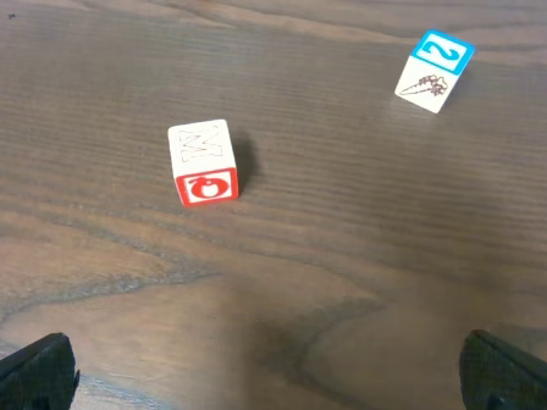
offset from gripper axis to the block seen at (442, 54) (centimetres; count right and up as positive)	[10.2, 6.3]
